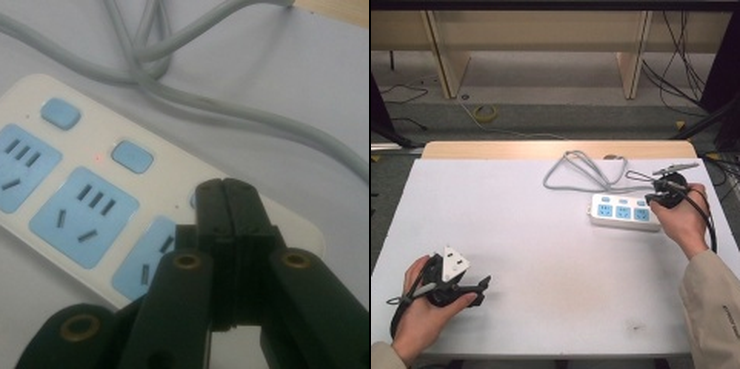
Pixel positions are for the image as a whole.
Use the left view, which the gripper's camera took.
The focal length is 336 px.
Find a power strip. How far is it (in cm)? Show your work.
Location: (60, 191)
Opposite edges: (28, 243), (118, 115)
Size in the image = √((118 - 28)² + (243 - 115)²) = 156 px
Actual size ≈ 6.9 cm
Depth = focal length · actual size / size in the image = 336 · 6.9 / 156 = 14.9 cm
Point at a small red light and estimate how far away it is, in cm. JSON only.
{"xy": [99, 159], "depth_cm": 14.9}
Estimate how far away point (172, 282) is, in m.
0.07
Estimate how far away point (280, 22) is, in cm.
23.2
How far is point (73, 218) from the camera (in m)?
0.14
